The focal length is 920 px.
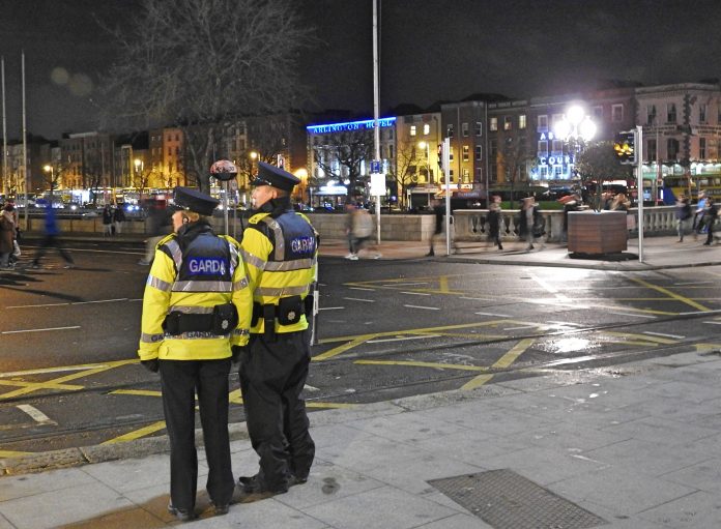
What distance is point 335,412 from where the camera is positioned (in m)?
7.37

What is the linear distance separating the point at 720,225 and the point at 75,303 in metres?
33.3

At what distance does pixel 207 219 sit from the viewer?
5270 mm

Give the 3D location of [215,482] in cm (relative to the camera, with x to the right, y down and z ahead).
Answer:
(-78, 119, 502)

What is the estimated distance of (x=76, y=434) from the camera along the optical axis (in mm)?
7215

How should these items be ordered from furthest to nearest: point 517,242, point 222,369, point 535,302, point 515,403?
point 517,242 → point 535,302 → point 515,403 → point 222,369

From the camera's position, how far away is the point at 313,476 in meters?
5.59

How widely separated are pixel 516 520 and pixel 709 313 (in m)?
10.3

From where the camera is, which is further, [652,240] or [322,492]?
[652,240]

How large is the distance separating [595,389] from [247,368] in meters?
3.86

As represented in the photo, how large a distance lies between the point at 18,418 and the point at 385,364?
387 cm

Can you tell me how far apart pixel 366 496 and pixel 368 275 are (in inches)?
644

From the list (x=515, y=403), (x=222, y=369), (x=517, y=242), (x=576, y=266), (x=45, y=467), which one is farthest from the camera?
(x=517, y=242)

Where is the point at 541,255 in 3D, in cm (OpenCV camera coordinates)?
(528, -27, 2703)

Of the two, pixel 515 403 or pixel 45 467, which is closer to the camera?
pixel 45 467

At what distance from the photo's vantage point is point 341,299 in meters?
16.5

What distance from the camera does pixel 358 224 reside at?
87.6ft

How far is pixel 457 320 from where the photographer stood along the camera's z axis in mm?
13609

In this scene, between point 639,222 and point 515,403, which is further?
point 639,222

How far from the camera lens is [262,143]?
7206cm

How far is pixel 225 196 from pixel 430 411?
17557 millimetres

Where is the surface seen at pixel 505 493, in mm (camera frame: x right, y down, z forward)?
(821, 1301, 5254)

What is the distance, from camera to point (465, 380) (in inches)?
358
